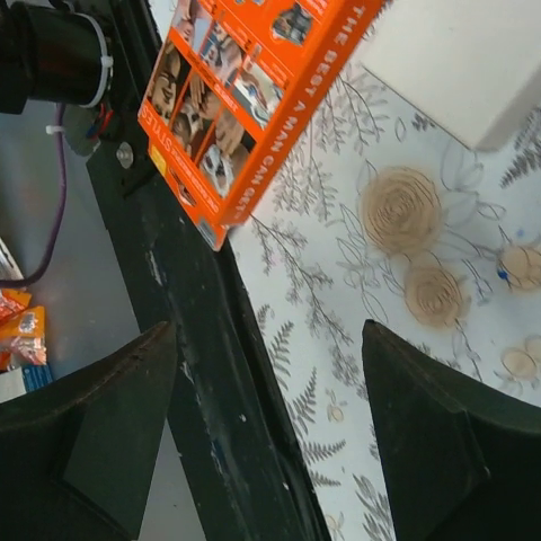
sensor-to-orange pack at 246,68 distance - 8.4 in
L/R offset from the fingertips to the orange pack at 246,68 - 0.5 in left
